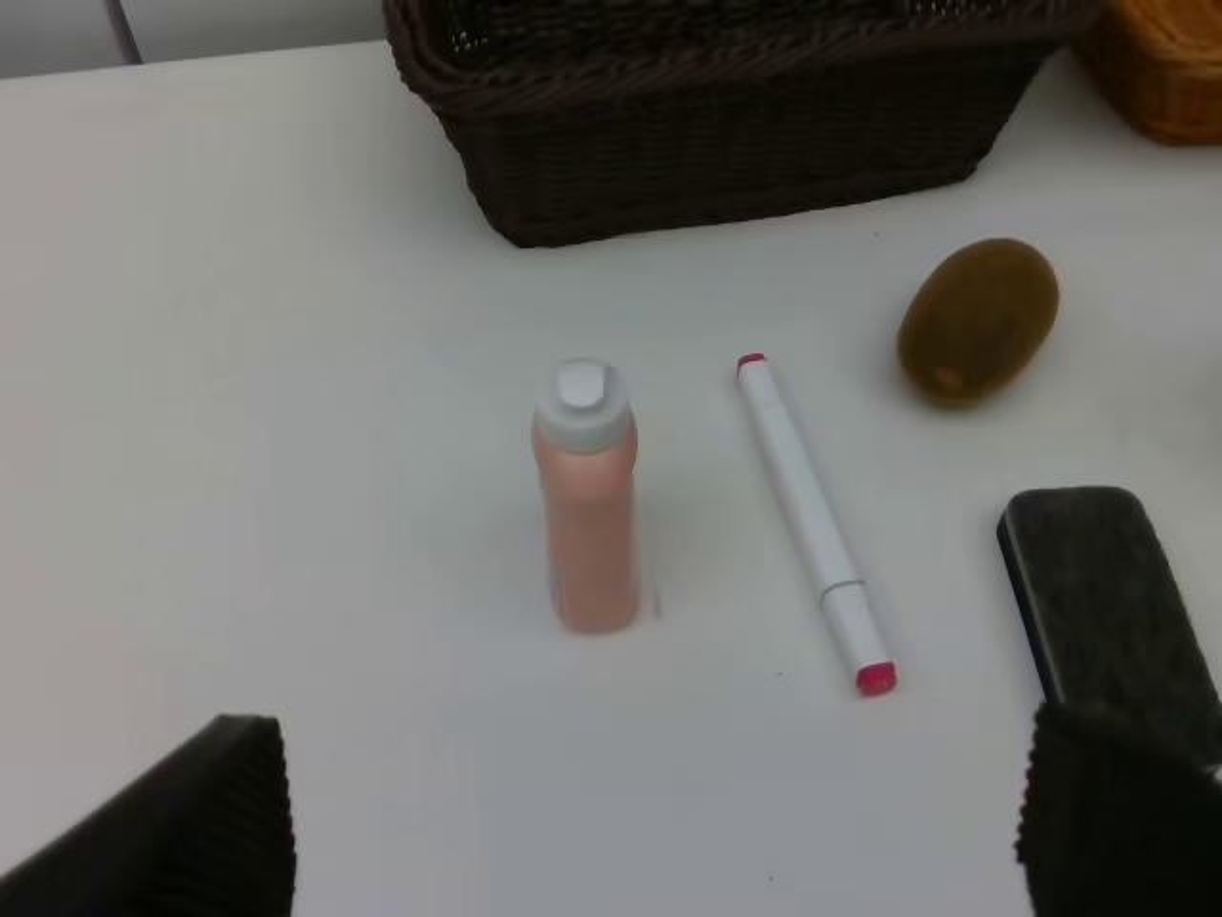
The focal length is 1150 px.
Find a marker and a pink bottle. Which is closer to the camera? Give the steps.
Marker: at (812, 514), depth ≈ 44.4 cm
Pink bottle: at (585, 503), depth ≈ 36.7 cm
Comparison: 36.7 < 44.4
Closer: pink bottle
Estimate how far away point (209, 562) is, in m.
0.452
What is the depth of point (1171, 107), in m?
0.576
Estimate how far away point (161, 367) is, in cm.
51.1
